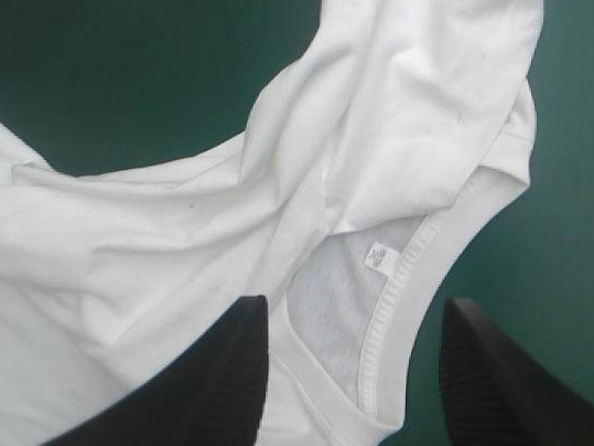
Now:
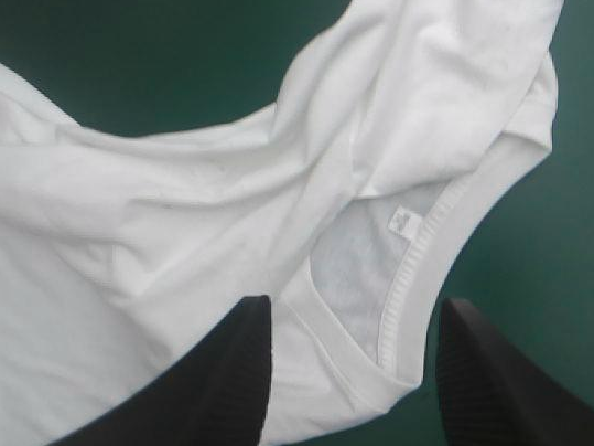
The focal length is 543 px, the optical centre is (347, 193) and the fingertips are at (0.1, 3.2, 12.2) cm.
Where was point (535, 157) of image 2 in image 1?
[513, 191]
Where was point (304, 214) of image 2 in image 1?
[278, 254]
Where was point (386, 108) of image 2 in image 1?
[358, 141]
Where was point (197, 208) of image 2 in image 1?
[168, 252]
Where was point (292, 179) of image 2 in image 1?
[264, 219]
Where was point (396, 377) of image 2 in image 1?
[377, 419]
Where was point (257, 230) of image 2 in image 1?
[230, 272]
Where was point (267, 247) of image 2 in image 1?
[241, 290]
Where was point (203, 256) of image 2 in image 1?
[176, 302]
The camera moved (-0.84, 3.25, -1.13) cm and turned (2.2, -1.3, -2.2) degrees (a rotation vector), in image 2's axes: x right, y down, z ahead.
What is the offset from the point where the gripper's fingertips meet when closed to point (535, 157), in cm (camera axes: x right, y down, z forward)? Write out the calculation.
In image 1: (513, 191)
Lens distortion: small
With the camera's turn undone = (513, 191) rotated by (-2.2, 1.3, 2.2) degrees = (526, 219)
Disparity in y = 219 - 157 = 62 px
Pixels from centre = 219 - 193 = 26 px
Depth = (focal length × move down - pixels from centre × move ahead) / disparity = (543 × 3.25 - 26 × (-1.13)) / 62 = (1764.75 - (-29.38)) / 62 = 1794.13 / 62 = 28.9 cm
Right of the camera = (x - centre x) × depth / focal length = (535 - 347) × 28.9 / 543 = 10.0 cm
Down from the camera = (y - centre y) × depth / focal length = (157 - 193) × 28.9 / 543 = -1.9 cm
From the fingertips = (right, down, depth) - fingertips = (10.0, -1.9, 28.9) - (0.1, 3.2, 12.2) = (9.9, -5.1, 16.7) cm
Between the fingers? no
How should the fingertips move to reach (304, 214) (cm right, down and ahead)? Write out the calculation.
In image 1: (278, 254)
Lens distortion: small
With the camera's turn undone = (278, 254) rotated by (-2.2, 1.3, 2.2) degrees = (287, 273)
Disparity in y = 273 - 214 = 59 px
Pixels from centre = 273 - 193 = 80 px
Depth = (focal length × move down - pixels from centre × move ahead) / disparity = (543 × 3.25 - 80 × (-1.13)) / 59 = (1764.75 - (-90.4)) / 59 = 1855.15 / 59 = 31.4 cm
Right of the camera = (x - centre x) × depth / focal length = (304 - 347) × 31.4 / 543 = -2.5 cm
Down from the camera = (y - centre y) × depth / focal length = (214 - 193) × 31.4 / 543 = 1.2 cm
From the fingertips = (right, down, depth) - fingertips = (-2.5, 1.2, 31.4) - (0.1, 3.2, 12.2) = (-2.6, -2.0, 19.2) cm
Between the fingers? no
